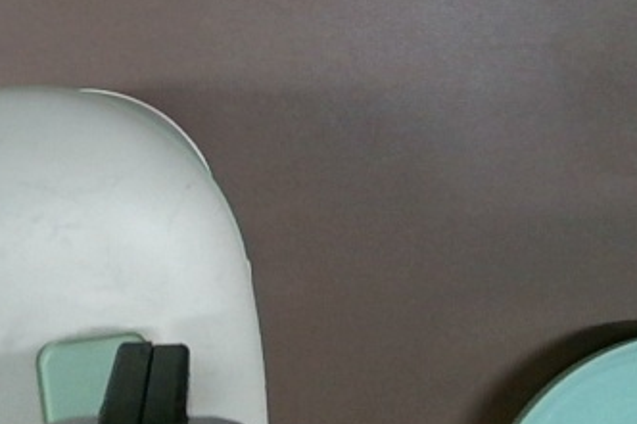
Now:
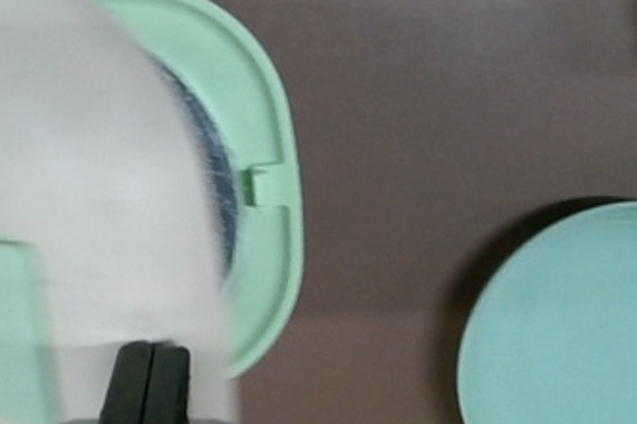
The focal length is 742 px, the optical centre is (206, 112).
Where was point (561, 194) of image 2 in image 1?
[592, 319]
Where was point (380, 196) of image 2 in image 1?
[374, 325]
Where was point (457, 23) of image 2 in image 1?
[459, 116]
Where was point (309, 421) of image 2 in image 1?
out of view
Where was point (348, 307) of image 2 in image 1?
out of view
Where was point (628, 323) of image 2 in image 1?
out of view
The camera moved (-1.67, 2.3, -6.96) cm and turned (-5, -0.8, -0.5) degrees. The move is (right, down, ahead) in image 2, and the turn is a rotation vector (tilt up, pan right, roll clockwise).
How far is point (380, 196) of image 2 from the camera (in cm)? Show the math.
In image 1: (374, 325)
Lens distortion: small
Corrected for the turn = (374, 325) rotated by (5, 0.8, 0.5) degrees = (380, 258)
Parallax in y = 258 - 196 = 62 px
Pixels from centre = 258 - 112 = 146 px
Depth = (focal length · move down - pixels from centre · move ahead) / parallax = (742 · 2.3 - 146 · (-6.96)) / 62 = (1706.6 - (-1016.16)) / 62 = 2722.76 / 62 = 43.9 cm
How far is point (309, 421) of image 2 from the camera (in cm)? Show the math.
In image 1: out of view, so can't triangulate
Depth by eye ≈ 44.7 cm
